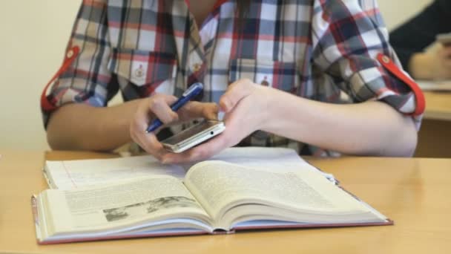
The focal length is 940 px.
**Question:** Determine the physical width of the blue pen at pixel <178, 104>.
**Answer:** 0.01 meters.

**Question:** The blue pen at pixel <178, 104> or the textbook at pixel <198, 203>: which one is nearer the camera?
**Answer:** The textbook.

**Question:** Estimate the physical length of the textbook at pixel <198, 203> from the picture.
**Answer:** 0.39 meters.

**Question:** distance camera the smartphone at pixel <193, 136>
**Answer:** 1.21 meters.

